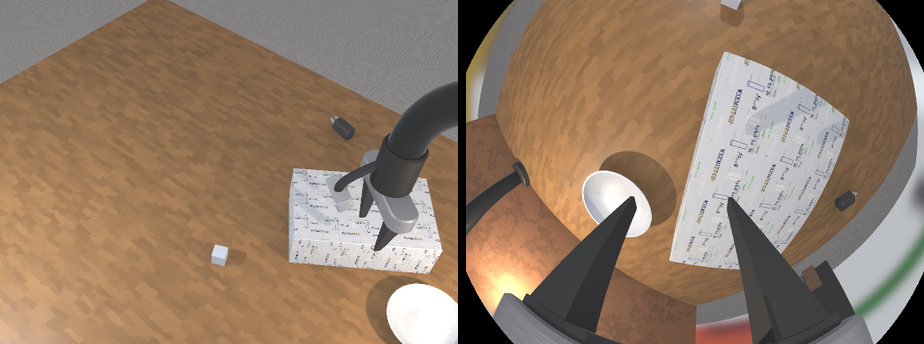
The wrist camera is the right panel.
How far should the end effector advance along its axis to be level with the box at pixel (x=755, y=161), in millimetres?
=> 39 millimetres in the pointing direction.
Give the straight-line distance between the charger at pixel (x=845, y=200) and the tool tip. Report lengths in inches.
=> It measures 13.8 inches.
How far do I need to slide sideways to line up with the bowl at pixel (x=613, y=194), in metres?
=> I'd say 0.131 metres left.
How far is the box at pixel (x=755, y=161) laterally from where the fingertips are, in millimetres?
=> 66 millimetres right.
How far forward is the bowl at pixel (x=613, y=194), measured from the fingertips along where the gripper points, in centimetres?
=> Around 11.6 centimetres forward.
